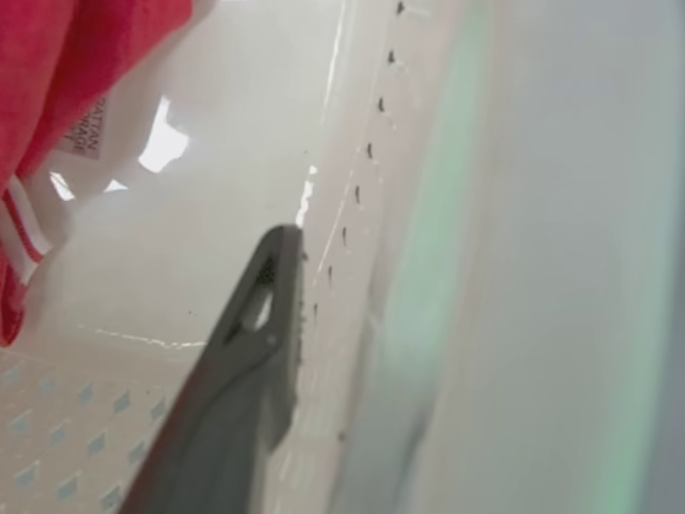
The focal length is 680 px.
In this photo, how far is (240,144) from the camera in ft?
0.793

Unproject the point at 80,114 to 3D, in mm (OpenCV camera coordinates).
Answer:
(-87, -48, 222)

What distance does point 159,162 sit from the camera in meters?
0.245

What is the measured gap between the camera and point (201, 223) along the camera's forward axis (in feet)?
0.820

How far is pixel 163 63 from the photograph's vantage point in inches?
9.21

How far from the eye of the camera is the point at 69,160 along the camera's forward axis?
0.244 m

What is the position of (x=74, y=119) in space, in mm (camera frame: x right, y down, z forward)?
(-89, -46, 222)

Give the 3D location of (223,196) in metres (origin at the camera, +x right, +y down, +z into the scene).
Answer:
(-0.044, -0.023, 0.247)

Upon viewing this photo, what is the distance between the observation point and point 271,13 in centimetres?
22.7

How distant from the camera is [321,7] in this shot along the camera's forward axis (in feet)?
0.737

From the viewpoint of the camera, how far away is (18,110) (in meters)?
0.191

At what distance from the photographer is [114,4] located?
0.211 meters
